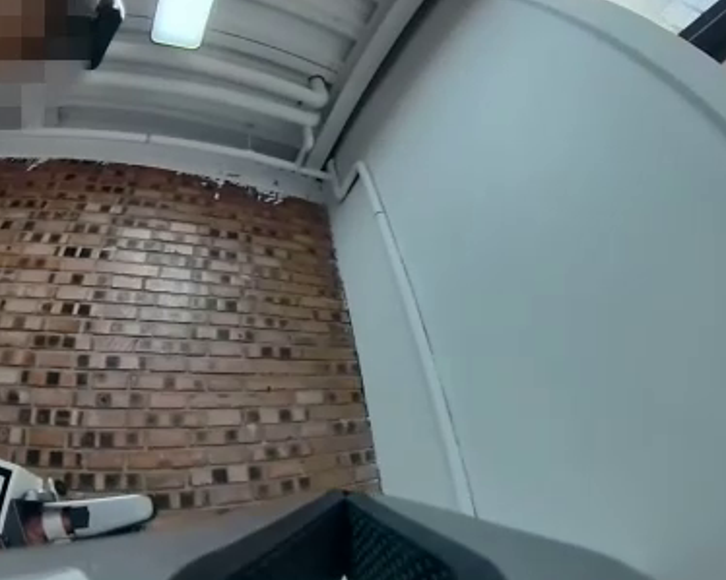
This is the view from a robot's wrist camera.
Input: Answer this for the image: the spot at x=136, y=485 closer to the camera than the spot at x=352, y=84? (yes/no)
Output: yes
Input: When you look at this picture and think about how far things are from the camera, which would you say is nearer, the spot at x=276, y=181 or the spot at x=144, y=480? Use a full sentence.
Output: Looking at the spot at x=276, y=181 and the spot at x=144, y=480, what sits nearer the lens is the spot at x=144, y=480.
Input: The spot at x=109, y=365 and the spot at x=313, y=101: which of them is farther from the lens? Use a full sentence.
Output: Of the spot at x=109, y=365 and the spot at x=313, y=101, the more remote from the camera is the spot at x=313, y=101.
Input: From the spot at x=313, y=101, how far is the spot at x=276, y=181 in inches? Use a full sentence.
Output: The distance separating the spot at x=313, y=101 and the spot at x=276, y=181 is roughly 18.4 inches.
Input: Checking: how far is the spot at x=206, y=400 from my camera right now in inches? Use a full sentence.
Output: The spot at x=206, y=400 lies at roughly 31.8 inches from the camera.
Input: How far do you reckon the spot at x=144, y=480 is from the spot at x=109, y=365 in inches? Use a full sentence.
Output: The spot at x=144, y=480 and the spot at x=109, y=365 are 14.5 inches apart.
